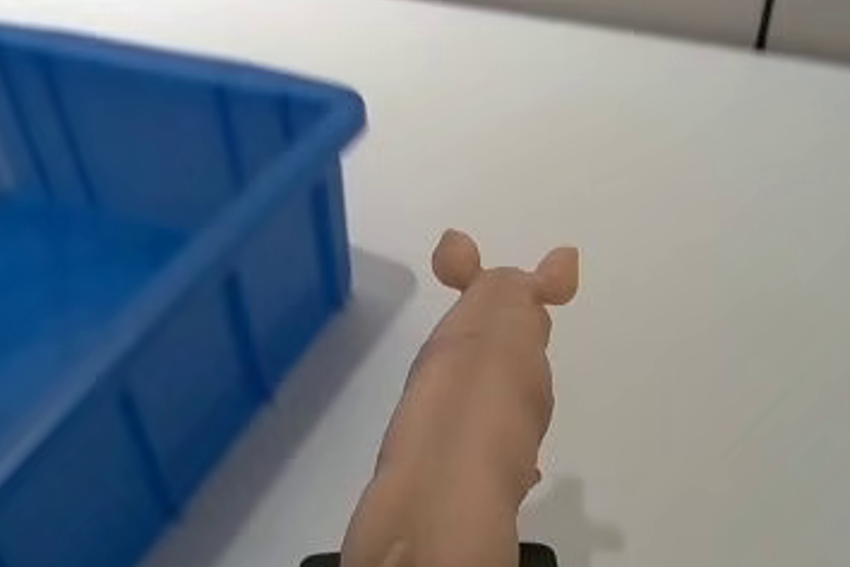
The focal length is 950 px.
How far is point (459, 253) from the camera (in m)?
0.20
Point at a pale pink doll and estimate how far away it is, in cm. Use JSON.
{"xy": [476, 419], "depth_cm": 16.5}
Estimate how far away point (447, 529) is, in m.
0.15
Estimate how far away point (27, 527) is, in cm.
20.1
